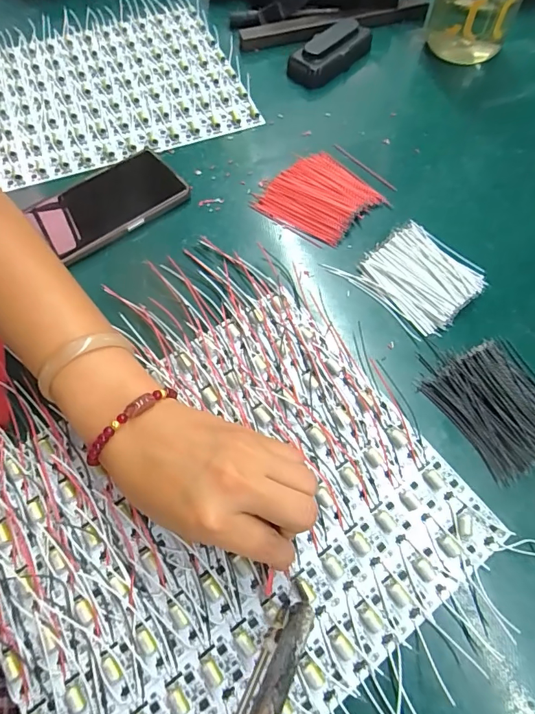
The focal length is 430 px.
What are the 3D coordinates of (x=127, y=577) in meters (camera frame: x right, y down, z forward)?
(-0.086, 0.136, 0.266)

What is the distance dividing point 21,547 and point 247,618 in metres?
0.150

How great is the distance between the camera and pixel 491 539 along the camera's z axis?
0.280 metres

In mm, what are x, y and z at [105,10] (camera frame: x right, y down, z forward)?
(-205, -440, 548)

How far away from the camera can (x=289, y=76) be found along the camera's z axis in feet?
1.623

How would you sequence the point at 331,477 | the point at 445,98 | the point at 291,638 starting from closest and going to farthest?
the point at 291,638 < the point at 331,477 < the point at 445,98

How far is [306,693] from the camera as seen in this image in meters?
0.245

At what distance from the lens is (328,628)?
0.850ft

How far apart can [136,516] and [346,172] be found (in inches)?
14.05

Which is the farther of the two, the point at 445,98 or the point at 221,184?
the point at 445,98

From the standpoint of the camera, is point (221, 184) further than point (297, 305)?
Yes

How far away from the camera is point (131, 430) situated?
24.7 centimetres

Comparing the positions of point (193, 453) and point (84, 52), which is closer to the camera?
point (193, 453)

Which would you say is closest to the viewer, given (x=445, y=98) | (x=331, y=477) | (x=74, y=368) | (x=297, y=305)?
(x=74, y=368)

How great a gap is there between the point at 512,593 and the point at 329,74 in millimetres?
523

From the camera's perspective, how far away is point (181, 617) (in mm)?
257

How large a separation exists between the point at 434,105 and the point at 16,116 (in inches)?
17.80

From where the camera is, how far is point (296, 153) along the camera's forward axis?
44.0 cm

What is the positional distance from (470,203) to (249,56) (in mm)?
329

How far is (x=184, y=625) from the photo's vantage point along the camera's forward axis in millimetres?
259

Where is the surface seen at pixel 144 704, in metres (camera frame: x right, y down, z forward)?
(-0.069, 0.195, 0.243)

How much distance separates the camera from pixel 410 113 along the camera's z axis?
1.535 ft

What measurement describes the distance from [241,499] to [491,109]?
48.9cm
